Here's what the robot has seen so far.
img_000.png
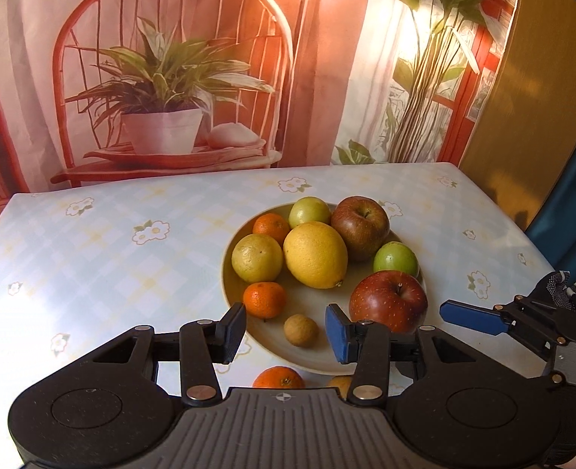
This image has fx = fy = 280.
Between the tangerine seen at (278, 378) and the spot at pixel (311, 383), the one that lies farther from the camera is the spot at pixel (311, 383).
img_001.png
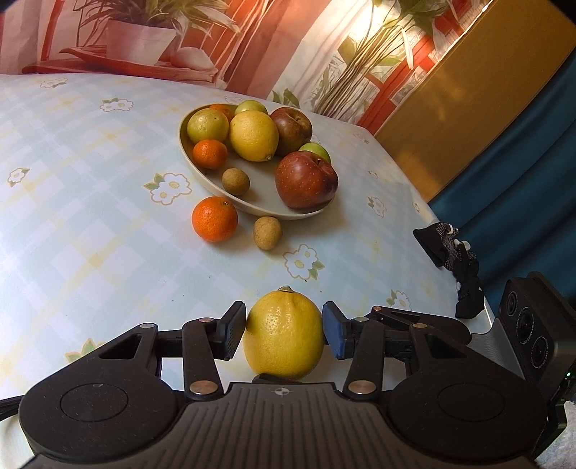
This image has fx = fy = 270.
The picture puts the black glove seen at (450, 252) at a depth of 41.6 cm.
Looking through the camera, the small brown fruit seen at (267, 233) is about 23.1 cm away.
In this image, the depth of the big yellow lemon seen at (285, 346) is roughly 13.5 cm.
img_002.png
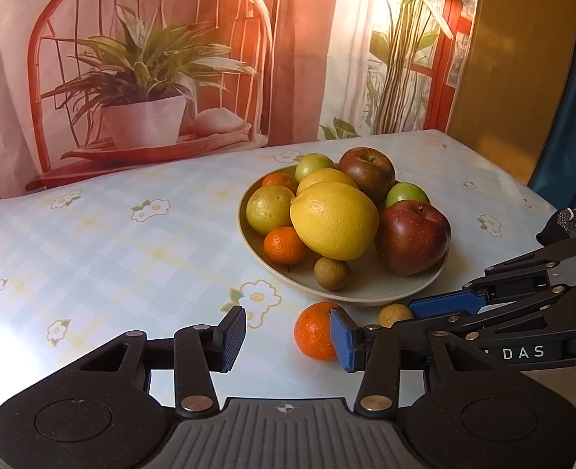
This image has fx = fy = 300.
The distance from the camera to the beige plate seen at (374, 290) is 23.5 cm.
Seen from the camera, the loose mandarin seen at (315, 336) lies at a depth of 17.6 cm.
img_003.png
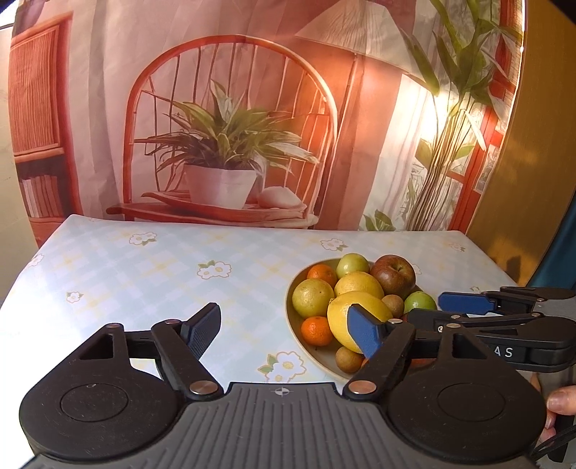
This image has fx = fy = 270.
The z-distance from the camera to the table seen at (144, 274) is 31.7 cm.
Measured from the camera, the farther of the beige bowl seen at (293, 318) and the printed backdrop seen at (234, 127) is the printed backdrop.
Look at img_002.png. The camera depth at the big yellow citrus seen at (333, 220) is 19.9 cm.
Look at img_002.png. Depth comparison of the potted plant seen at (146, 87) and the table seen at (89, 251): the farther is the potted plant.
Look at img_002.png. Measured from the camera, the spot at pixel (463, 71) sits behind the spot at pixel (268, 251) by 35.9 cm.
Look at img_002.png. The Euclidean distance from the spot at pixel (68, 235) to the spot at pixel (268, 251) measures 22.0 cm.
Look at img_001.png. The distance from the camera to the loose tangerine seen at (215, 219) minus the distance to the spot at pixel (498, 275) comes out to -38.1 cm.
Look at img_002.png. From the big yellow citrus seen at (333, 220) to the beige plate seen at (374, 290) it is 7.5 cm.
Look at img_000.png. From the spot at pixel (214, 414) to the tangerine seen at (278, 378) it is 13.8 cm.
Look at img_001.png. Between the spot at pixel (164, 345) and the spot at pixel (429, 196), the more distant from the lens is the spot at pixel (429, 196).
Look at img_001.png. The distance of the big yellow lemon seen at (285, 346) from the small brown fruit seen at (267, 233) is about 11.6 cm.
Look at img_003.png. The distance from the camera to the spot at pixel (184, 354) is 7.4 cm.
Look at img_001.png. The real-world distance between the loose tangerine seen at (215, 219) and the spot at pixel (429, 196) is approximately 89.0 cm.
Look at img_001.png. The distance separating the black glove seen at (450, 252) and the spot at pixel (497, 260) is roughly 37.1 cm.
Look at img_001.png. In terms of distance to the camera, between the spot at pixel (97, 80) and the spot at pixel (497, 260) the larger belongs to the spot at pixel (497, 260).
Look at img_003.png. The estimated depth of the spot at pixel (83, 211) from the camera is 47.0 cm.
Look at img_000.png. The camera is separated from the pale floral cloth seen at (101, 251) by 26.6 cm.
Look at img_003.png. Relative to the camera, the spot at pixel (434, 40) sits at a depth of 36.9 cm.
